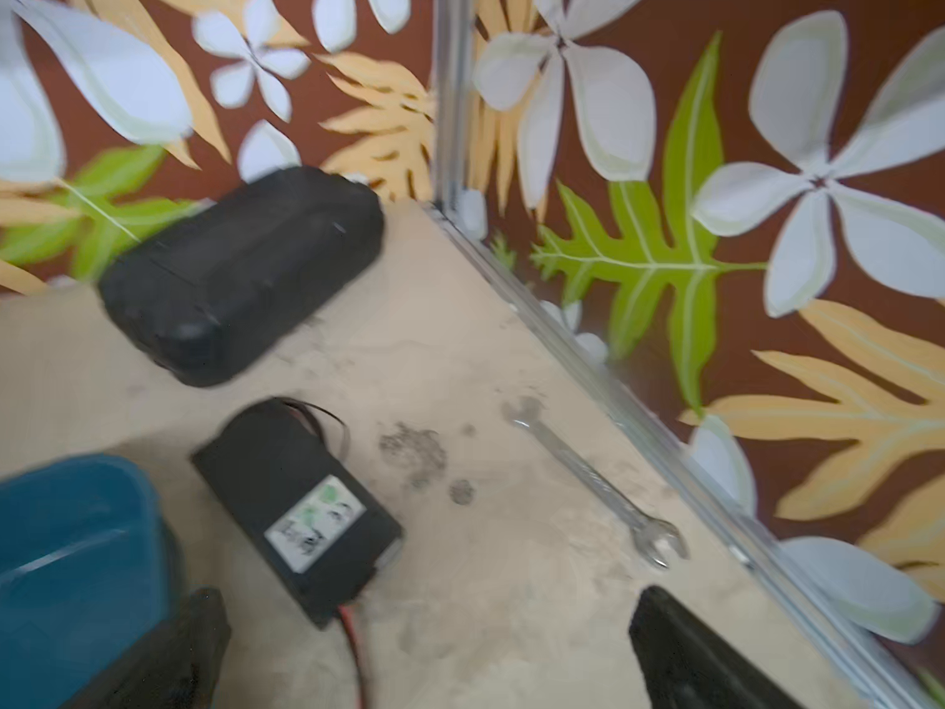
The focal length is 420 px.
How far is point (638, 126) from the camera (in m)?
0.32
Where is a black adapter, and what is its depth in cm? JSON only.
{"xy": [314, 521], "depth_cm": 25.5}
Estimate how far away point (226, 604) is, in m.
0.25
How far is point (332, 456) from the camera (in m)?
0.28
